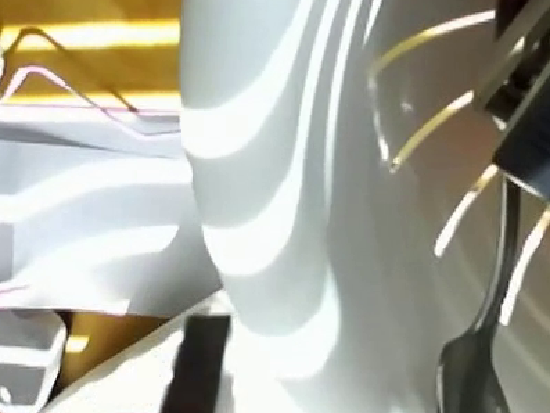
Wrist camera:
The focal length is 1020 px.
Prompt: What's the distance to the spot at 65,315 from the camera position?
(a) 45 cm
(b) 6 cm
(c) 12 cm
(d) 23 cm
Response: a

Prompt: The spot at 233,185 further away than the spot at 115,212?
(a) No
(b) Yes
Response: a

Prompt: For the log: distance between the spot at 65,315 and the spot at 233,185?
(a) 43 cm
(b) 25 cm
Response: b

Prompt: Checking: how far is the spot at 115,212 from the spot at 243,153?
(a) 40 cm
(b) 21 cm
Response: b

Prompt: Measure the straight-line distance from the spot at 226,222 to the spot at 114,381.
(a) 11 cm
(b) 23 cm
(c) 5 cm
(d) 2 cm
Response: b

